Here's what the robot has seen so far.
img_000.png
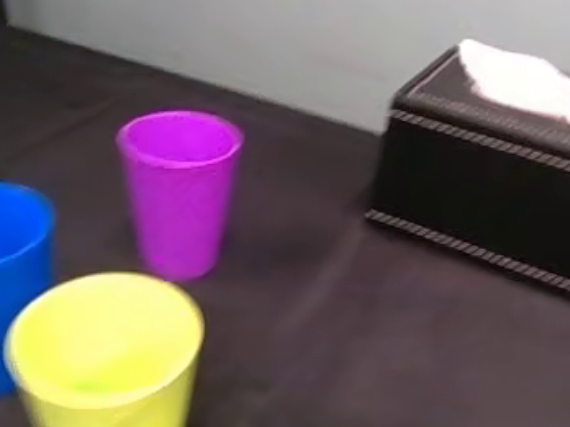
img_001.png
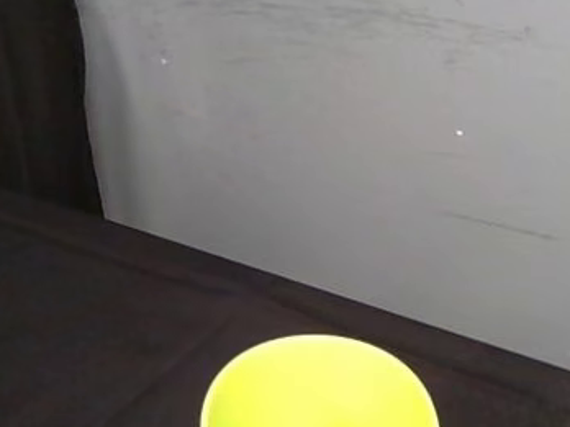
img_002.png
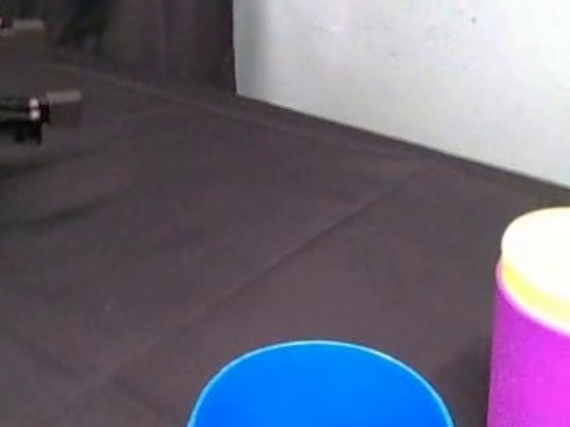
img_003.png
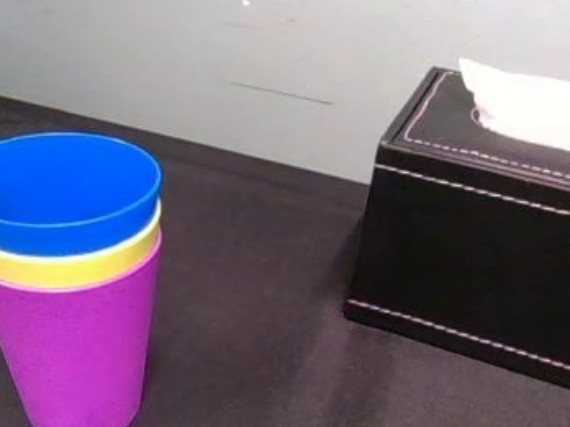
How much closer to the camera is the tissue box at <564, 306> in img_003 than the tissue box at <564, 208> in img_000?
9.8 cm
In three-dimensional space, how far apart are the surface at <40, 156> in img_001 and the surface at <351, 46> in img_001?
44.1 cm
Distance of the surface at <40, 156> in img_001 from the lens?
85.7 cm
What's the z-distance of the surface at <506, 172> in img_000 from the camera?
38.0 cm
